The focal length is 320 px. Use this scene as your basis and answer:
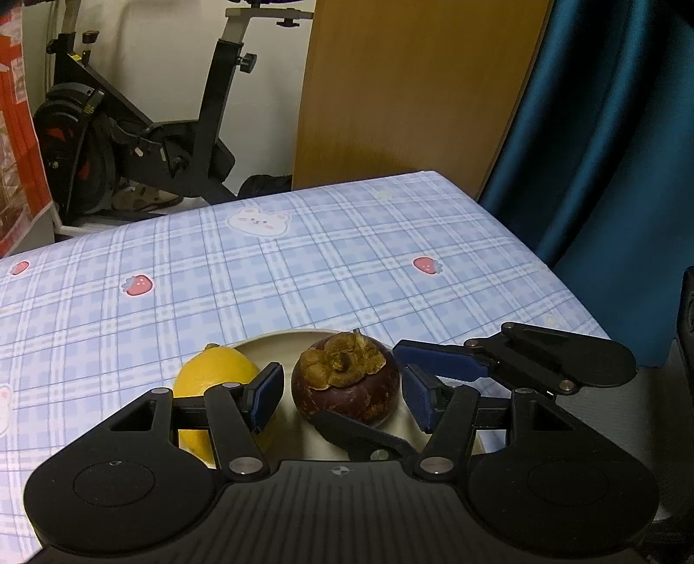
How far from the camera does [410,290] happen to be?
10.99 inches

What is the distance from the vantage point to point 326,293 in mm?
262

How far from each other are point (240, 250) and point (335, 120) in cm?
29.0

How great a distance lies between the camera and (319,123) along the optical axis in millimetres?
449

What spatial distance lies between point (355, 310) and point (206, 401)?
17.4 cm

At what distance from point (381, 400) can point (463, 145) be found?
1.550ft

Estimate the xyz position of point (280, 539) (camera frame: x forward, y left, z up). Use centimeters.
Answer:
(4.0, 1.0, -3.9)

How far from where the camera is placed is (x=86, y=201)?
2.771ft

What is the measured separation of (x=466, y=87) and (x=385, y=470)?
1.661ft

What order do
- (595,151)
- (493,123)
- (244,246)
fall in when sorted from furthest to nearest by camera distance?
(493,123) → (595,151) → (244,246)

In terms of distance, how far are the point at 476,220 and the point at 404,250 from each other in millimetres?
139

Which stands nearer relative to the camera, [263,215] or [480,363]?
[480,363]

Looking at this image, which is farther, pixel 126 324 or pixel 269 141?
pixel 269 141

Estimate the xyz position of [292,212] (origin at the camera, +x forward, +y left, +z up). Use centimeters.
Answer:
(33.0, 5.2, 8.6)

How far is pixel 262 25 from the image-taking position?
0.728 meters

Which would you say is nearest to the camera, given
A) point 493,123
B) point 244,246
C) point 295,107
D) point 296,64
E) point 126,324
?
point 126,324

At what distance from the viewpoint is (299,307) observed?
24.8cm

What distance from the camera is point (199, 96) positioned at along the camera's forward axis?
0.889 meters

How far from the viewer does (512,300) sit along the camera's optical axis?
0.957 ft

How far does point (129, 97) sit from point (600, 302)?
56.52 inches

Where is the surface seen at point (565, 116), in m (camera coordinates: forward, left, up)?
(0.350, -0.339, 0.270)

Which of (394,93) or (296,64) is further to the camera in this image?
(296,64)

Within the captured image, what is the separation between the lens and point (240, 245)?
11.18 inches
